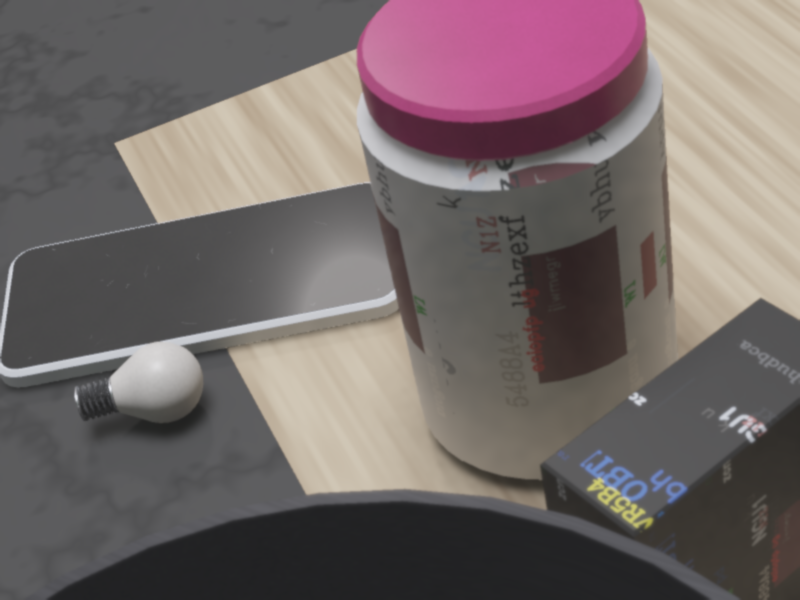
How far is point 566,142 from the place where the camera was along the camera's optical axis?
13.92 inches

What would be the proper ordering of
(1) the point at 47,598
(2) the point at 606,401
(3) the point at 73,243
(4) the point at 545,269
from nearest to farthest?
(1) the point at 47,598 → (4) the point at 545,269 → (2) the point at 606,401 → (3) the point at 73,243

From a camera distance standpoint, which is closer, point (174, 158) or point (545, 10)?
point (545, 10)

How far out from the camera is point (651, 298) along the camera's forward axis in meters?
0.400

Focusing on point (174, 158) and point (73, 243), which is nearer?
point (73, 243)

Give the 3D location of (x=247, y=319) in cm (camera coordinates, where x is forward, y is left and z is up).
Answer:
(49.7, 5.1, -0.7)

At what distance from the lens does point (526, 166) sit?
0.356 m

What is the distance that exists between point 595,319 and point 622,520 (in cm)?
9.2

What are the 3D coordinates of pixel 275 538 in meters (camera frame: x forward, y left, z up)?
(0.296, 0.025, -0.048)

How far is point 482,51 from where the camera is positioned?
0.365 metres

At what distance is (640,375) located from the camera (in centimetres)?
41.3

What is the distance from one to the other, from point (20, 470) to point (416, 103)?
0.660 ft

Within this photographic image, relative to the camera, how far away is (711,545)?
328mm

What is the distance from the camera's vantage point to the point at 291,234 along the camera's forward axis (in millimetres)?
526

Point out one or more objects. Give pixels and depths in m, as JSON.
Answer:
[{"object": "jar", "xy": [520, 214], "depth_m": 0.361}]

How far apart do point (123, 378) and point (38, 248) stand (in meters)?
0.101

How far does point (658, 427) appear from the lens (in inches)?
12.75

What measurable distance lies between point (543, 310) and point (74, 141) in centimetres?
29.1
